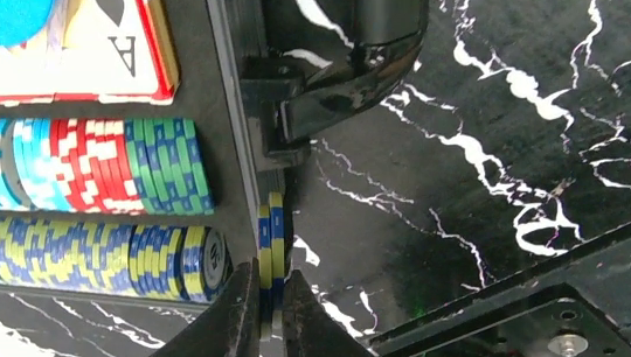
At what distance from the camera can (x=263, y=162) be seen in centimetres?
17.6

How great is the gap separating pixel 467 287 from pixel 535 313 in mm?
48

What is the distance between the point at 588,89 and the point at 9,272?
249mm

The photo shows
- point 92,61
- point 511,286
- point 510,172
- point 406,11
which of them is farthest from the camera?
point 511,286

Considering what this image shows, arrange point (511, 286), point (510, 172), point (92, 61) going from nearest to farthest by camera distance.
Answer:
1. point (92, 61)
2. point (510, 172)
3. point (511, 286)

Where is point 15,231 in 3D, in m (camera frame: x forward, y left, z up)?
(0.209, 0.131, -0.023)

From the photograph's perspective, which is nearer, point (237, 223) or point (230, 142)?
point (230, 142)

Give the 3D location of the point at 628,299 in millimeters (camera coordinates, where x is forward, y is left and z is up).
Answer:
(272, -164, -64)

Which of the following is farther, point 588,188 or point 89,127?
point 588,188

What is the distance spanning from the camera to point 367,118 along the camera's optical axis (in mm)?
218

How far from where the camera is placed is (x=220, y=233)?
0.661ft

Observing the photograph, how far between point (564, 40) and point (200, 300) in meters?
0.17

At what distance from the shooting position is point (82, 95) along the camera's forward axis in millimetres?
155

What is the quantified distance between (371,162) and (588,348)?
184 millimetres

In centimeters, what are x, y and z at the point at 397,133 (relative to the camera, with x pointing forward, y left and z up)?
(22.2, -3.5, 1.9)

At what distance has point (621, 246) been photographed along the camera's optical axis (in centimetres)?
24.8

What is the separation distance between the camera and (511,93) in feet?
0.67

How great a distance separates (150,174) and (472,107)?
128 mm

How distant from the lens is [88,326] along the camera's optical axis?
0.37m

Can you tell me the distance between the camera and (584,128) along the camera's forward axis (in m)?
0.21

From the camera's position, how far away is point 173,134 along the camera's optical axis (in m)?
0.17

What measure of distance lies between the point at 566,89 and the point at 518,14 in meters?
0.04

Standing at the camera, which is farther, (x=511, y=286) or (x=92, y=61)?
(x=511, y=286)
